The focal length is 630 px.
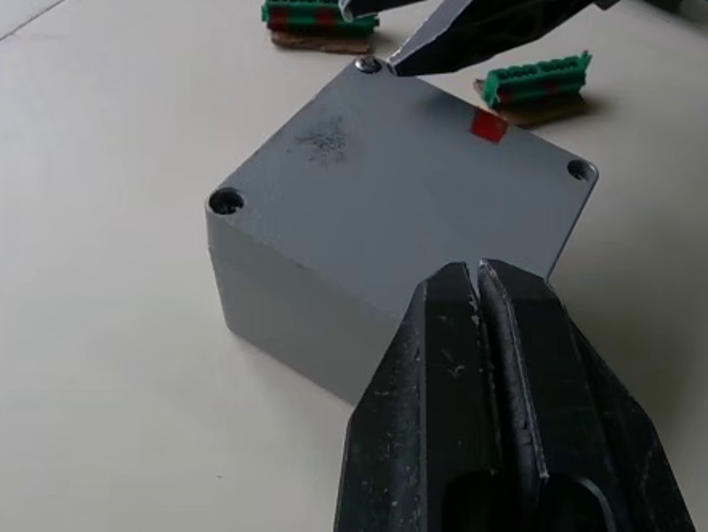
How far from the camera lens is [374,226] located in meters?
0.148

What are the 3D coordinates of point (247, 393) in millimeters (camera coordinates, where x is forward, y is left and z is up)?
(182, 29, -35)

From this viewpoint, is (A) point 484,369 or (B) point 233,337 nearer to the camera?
(A) point 484,369

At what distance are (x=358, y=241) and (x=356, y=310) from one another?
0.016 metres

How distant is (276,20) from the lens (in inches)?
10.25

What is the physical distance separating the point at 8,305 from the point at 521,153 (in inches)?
5.96

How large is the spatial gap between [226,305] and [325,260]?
0.049 metres

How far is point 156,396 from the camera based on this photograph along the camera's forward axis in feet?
0.588

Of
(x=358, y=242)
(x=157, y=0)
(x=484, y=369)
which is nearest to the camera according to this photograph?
(x=484, y=369)

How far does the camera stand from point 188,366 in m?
0.185

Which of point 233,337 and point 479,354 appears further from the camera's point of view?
point 233,337

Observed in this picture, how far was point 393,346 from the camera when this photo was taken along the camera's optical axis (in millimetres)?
76

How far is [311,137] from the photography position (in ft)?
0.529

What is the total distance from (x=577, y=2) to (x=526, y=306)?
12.1 cm

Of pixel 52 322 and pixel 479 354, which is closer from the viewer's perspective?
pixel 479 354

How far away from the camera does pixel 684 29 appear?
0.297m

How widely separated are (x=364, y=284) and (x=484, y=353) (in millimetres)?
70

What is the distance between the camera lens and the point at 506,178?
0.158m

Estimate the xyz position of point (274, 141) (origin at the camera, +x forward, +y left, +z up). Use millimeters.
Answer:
(160, 20, 31)

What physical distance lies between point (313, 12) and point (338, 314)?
0.162 metres

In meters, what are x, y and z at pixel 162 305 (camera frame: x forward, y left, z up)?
(0.194, 0.057, -0.011)

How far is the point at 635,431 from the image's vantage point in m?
0.063

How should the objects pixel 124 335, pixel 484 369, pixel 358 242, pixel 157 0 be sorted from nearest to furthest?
pixel 484 369, pixel 358 242, pixel 124 335, pixel 157 0
